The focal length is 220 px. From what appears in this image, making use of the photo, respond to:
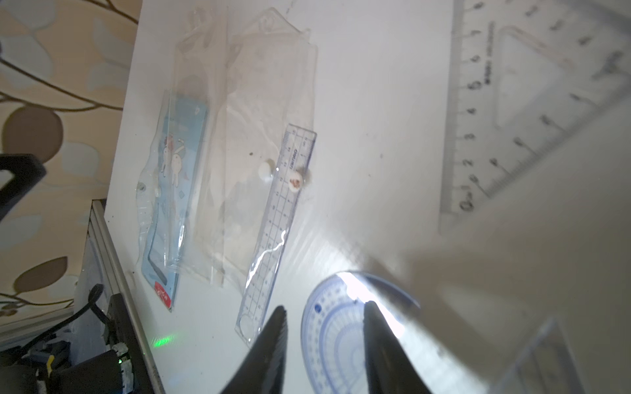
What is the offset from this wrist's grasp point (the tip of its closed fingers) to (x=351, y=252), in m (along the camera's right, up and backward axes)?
(0.017, 0.019, -0.028)

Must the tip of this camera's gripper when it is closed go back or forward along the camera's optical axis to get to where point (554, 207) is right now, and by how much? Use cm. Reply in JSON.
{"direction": "back", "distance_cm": 1.7}

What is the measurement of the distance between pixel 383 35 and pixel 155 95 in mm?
297

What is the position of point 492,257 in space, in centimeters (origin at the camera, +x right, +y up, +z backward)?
(6.8, -2.4, -8.8)

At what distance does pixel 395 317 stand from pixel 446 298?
0.026m

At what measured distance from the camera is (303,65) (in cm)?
14.4

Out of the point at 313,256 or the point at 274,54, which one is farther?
the point at 274,54

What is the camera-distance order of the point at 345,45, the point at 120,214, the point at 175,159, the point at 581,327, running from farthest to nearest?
the point at 120,214 → the point at 175,159 → the point at 345,45 → the point at 581,327

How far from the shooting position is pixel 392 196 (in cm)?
11.1

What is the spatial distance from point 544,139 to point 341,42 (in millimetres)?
106

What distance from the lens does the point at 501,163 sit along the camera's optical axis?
87 millimetres

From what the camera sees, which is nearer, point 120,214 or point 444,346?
point 444,346

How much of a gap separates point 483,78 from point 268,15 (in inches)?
5.91

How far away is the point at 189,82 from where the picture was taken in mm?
229

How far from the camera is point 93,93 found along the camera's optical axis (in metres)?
0.372

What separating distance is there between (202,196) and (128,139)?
0.783 feet

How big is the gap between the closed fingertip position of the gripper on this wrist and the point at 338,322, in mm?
39

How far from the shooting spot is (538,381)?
80 mm

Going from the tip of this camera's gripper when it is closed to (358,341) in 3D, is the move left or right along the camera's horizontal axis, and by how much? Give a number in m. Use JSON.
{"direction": "right", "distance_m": 0.020}

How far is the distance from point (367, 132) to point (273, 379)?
107 mm

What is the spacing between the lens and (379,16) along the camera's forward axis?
11.5 centimetres

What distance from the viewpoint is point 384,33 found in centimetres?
11.4

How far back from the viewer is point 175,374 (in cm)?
24.4

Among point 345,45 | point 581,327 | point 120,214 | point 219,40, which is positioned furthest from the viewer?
point 120,214

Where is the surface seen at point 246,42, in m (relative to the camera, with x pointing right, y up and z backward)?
(-0.060, 0.113, -0.177)

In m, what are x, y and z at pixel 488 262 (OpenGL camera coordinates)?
(0.067, -0.026, -0.089)
